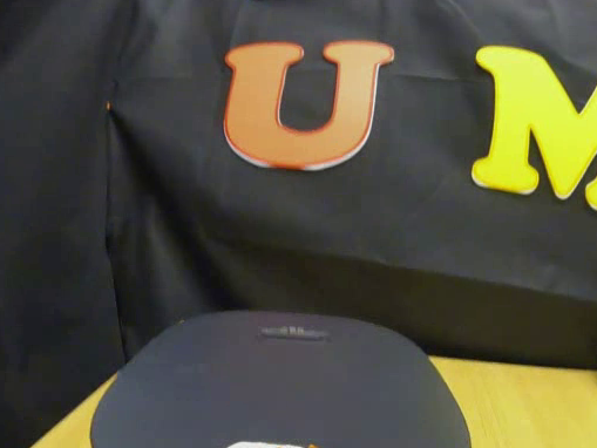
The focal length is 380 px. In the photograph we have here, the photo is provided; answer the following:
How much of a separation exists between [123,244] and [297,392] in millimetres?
663

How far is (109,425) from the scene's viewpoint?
14.6 cm

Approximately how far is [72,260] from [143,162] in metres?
0.27

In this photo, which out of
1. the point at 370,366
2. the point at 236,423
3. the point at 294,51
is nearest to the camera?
the point at 236,423

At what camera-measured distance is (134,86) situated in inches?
27.78

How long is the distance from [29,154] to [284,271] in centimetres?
58.5

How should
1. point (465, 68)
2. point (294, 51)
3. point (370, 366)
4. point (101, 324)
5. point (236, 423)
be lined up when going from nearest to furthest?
1. point (236, 423)
2. point (370, 366)
3. point (465, 68)
4. point (294, 51)
5. point (101, 324)

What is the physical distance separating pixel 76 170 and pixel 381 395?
2.456ft

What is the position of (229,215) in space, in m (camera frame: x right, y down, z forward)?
(-0.121, -0.020, 0.651)

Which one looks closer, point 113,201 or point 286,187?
point 286,187

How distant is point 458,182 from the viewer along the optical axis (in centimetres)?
55.3

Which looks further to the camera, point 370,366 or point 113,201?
point 113,201

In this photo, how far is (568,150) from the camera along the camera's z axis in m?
0.47

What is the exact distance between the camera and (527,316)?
21.05 inches

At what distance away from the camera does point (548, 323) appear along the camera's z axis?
0.53 meters

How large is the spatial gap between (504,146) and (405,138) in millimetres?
162

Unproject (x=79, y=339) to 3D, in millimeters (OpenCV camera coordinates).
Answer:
(-485, 259, 676)

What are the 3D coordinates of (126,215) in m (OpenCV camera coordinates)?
(-0.362, -0.036, 0.732)

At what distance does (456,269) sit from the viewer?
55.3 cm

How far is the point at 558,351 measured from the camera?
1.754 feet

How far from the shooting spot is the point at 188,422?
0.16 m

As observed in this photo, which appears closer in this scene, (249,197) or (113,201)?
(249,197)

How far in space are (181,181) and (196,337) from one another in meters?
0.49
